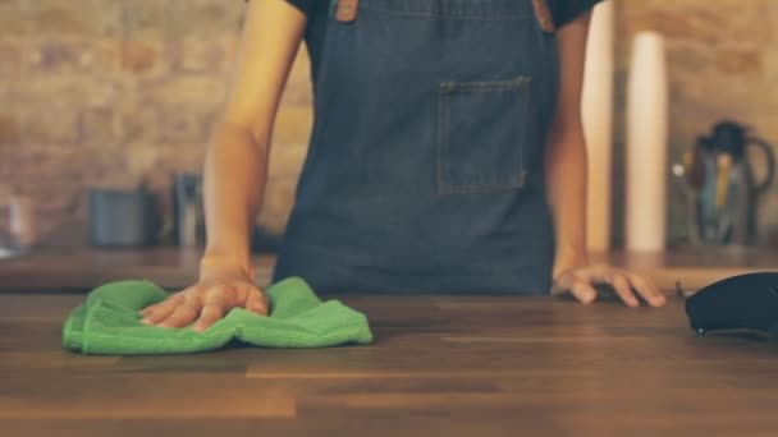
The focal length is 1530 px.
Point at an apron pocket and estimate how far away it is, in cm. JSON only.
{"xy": [481, 136], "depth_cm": 208.7}
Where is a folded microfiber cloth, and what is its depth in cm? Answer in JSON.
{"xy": [245, 325], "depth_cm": 137.0}
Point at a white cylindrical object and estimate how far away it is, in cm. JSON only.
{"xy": [648, 145], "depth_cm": 297.1}
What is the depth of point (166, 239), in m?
3.14
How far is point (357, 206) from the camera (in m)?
2.04
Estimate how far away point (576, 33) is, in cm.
212.3
